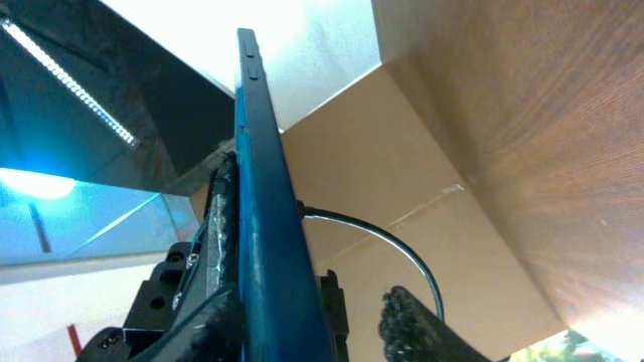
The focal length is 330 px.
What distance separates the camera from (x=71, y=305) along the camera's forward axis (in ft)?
4.457

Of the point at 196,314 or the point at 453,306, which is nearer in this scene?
the point at 196,314

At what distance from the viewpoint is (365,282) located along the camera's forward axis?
854 millimetres

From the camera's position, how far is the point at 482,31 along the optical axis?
36.3 centimetres

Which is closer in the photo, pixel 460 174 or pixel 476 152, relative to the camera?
pixel 476 152

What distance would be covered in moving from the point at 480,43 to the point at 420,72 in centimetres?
27.8

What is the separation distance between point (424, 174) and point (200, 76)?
23.12 inches

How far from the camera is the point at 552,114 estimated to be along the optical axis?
33.0 cm

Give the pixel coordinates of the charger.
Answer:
(404, 249)

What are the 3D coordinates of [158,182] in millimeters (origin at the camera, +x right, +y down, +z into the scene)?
(-481, 6, 975)

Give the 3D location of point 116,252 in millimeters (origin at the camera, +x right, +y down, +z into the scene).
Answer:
(-775, 276, 1237)

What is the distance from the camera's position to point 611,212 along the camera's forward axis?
1.100ft

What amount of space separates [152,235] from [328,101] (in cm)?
86.0

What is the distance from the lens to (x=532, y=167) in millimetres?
439

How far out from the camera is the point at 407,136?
2.903 ft

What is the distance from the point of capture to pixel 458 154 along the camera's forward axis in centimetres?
74.6

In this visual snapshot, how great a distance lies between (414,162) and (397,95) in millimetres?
195
